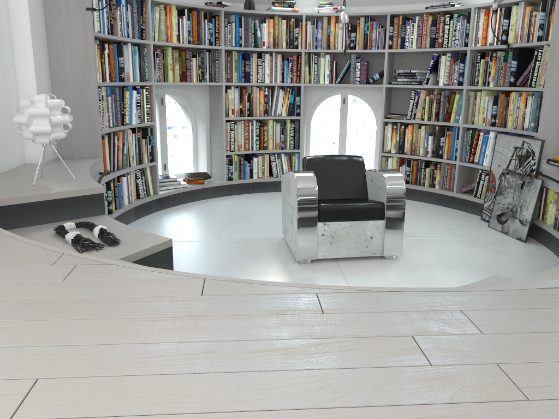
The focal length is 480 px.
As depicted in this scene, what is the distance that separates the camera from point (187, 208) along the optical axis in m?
5.06

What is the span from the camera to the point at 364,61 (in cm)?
546

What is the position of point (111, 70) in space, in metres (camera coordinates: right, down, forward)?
(-1.44, -1.06, 4.14)

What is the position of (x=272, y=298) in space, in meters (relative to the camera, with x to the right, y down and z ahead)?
(-0.02, 0.30, 1.43)

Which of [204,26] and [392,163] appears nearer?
[204,26]

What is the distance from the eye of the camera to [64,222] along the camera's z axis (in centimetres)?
273

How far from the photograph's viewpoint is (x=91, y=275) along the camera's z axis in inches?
62.0

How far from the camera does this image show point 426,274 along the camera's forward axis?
3.40 metres

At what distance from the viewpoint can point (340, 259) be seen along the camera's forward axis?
3660mm

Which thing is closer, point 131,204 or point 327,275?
point 327,275

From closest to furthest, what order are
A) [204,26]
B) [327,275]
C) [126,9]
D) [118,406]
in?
[118,406], [327,275], [126,9], [204,26]

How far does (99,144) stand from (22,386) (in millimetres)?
3091

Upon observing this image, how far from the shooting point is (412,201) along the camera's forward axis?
5491 mm

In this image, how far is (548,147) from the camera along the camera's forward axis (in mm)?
4140

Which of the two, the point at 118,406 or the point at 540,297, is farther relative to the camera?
the point at 540,297

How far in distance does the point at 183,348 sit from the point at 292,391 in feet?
0.99

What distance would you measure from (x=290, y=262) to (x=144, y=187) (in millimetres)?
1893

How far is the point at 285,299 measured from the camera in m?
1.42

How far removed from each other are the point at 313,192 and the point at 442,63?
2.58 meters

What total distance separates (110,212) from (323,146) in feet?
88.6

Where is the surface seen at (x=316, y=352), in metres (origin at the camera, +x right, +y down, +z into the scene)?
(0.09, 0.37, 1.14)

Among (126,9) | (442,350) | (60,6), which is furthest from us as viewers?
(126,9)

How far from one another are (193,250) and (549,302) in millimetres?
2811
